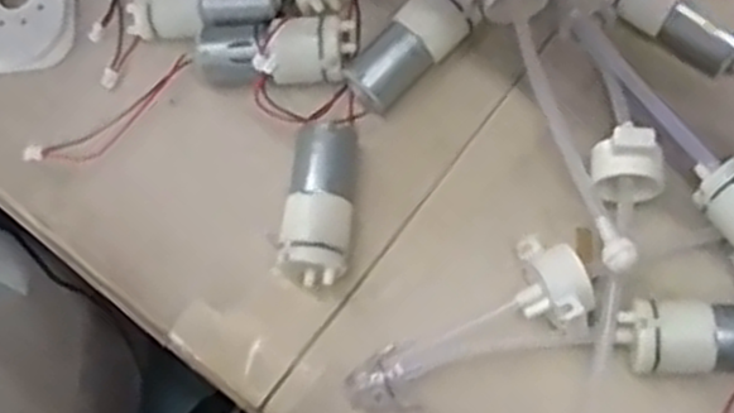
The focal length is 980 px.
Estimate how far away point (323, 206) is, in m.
0.369
